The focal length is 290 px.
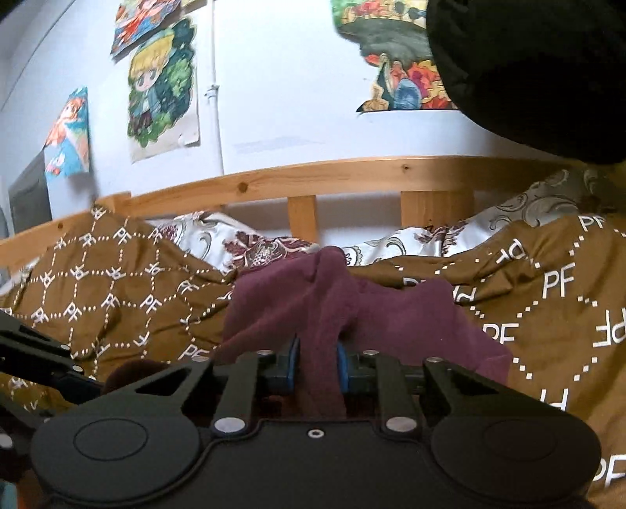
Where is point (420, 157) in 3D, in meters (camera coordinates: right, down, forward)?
(0.158, -0.169, 0.402)

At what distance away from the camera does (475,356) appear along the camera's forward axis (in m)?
0.167

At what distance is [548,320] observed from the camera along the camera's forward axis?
16.7 centimetres

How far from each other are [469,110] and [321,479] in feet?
0.927

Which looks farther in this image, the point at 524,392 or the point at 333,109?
the point at 333,109

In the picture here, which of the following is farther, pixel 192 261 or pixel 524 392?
pixel 192 261

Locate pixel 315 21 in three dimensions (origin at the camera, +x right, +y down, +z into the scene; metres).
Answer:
(-0.002, -0.476, 0.413)

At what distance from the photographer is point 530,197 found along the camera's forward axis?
277mm

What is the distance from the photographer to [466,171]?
38.4 centimetres

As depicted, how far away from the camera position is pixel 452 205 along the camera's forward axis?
1.344 ft

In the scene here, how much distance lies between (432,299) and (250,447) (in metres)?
0.183

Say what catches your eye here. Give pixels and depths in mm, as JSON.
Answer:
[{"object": "wooden bed rail", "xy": [352, 176], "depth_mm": 441}, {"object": "floral sheet", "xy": [258, 245], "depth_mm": 486}]

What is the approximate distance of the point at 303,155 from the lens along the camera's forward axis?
52.0 cm

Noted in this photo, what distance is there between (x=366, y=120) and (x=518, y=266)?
14.81 inches

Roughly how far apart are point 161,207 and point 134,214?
10.4 cm

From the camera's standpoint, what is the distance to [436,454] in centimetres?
4.4

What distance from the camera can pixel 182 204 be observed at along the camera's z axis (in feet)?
1.817

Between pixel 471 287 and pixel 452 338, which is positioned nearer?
pixel 452 338
